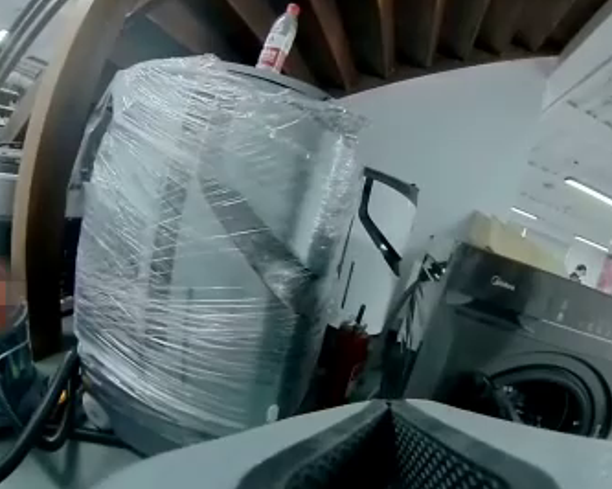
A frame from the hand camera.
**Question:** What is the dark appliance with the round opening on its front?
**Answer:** A front-loading washing machine.

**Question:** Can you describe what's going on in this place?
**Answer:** This looks like an indoor storage or work area beneath a wooden staircase. A bulky object wrapped in clear plastic film stands on the left, and a dark front-loading washing machine is on the right. Long ceiling lights shine in the background, and a hose or thick cable runs along the lower left.

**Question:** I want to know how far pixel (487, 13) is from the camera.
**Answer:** About 114.4 centimeters.

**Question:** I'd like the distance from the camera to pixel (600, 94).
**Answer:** About 139.2 centimeters.

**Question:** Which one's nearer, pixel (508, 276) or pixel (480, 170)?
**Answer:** Pixel (508, 276).

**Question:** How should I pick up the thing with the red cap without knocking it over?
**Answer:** Grip it gently around its middle and lift straight up.

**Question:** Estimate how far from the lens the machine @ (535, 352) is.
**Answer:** About 38.6 centimeters.

